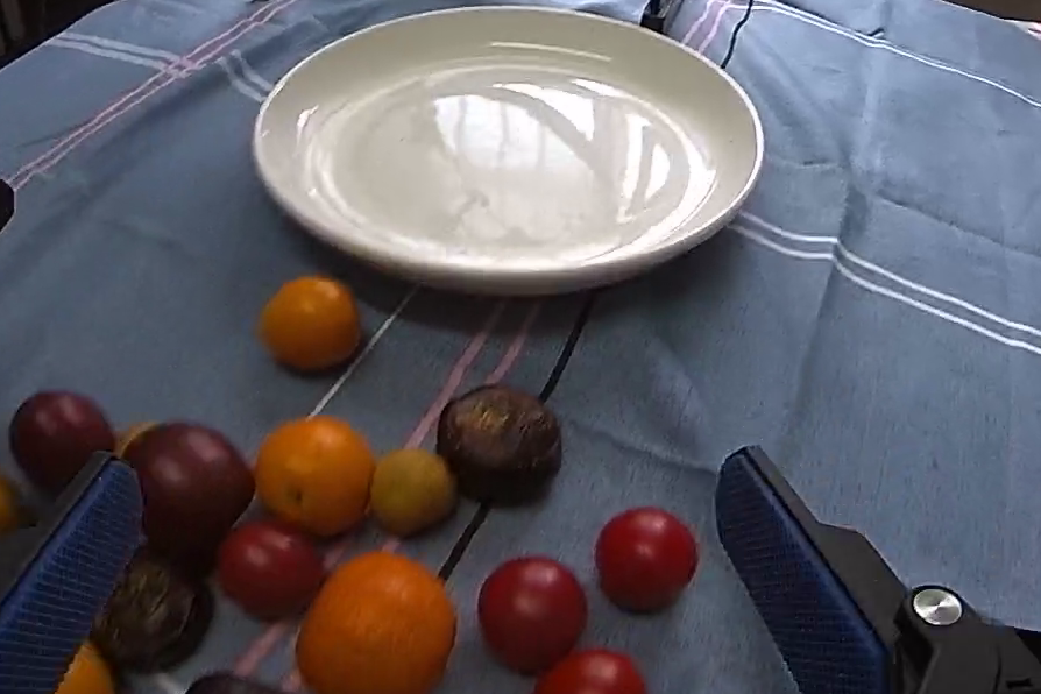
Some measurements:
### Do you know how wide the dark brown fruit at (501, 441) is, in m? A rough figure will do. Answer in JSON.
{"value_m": 0.04}

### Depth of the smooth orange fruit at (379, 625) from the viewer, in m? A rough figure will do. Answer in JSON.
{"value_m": 0.15}

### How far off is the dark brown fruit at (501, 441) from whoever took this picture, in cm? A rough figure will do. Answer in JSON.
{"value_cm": 22}

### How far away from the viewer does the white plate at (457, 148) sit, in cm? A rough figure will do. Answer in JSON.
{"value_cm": 37}

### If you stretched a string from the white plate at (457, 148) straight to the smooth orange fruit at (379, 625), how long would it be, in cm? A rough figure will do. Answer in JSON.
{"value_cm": 26}

